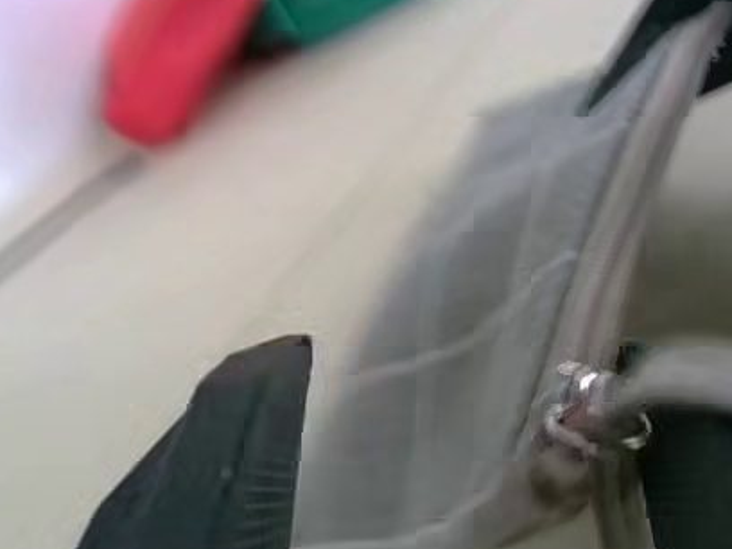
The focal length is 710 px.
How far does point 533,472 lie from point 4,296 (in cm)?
44.4

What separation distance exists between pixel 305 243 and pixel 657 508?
261 millimetres

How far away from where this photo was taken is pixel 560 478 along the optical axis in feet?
0.260

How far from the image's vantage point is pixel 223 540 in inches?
2.44

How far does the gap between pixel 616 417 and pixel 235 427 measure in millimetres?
41

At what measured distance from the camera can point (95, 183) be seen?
561 mm

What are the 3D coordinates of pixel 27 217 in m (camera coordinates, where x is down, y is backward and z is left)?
(-0.042, -0.560, 0.257)

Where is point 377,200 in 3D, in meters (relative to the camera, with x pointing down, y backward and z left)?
(-0.034, -0.331, -0.006)

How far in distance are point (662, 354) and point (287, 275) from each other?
0.244 m

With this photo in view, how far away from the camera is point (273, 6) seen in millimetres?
555

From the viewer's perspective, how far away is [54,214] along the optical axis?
54.6cm

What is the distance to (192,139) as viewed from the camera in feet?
1.807

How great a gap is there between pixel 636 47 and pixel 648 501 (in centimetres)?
14.3

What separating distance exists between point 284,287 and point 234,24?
0.960 ft

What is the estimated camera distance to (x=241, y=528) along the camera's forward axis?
0.216ft

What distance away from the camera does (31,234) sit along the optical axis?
0.529 m

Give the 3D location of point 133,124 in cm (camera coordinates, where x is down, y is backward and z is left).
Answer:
(-10.7, -52.5, 16.5)

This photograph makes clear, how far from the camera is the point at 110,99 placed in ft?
1.717
